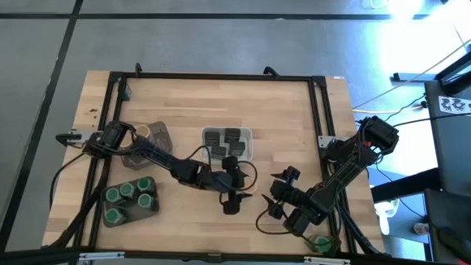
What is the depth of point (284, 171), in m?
0.900
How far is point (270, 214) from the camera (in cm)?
85.2
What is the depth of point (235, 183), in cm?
81.0
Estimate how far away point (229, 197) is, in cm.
86.1
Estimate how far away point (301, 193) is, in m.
0.818
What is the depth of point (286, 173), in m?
0.886
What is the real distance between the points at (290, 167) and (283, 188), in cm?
9.2
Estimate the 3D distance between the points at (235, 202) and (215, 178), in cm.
13.9
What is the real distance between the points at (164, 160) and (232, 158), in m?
0.257
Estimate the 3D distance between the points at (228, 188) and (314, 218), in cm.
26.5
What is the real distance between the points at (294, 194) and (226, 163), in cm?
24.5
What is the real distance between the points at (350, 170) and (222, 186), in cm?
34.4
